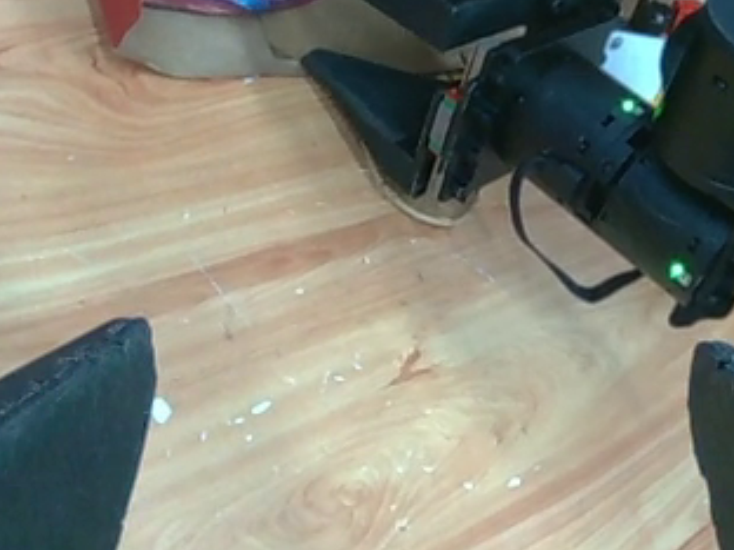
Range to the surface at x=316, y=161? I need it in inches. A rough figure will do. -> Approximately 17 in.
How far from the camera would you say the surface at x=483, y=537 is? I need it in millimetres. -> It's roughly 397 mm from the lens.
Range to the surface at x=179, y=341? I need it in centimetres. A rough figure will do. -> I'd estimate 36 cm.
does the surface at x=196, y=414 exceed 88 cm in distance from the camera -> no
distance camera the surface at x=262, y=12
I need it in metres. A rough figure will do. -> I'd say 0.43 m.
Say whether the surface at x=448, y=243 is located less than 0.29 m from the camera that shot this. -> no
